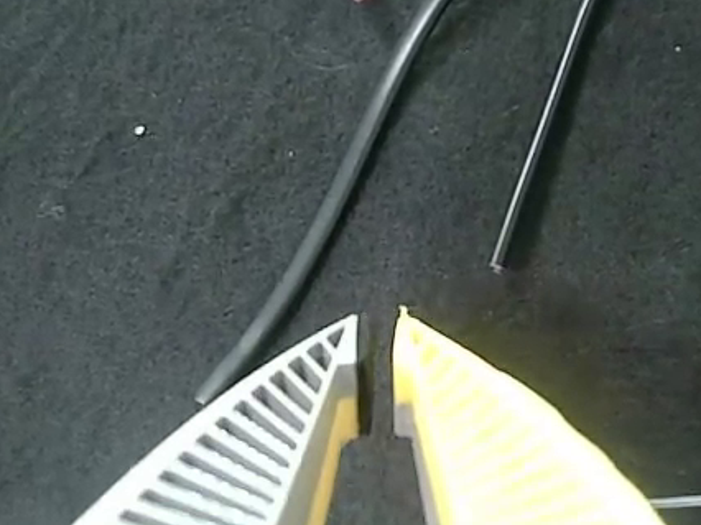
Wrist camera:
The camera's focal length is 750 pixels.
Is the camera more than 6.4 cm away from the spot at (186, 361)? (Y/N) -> Y
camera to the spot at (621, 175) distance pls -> 12.9 cm
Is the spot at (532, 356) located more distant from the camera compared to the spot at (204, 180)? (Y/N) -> N
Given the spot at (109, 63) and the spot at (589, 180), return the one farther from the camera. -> The spot at (109, 63)
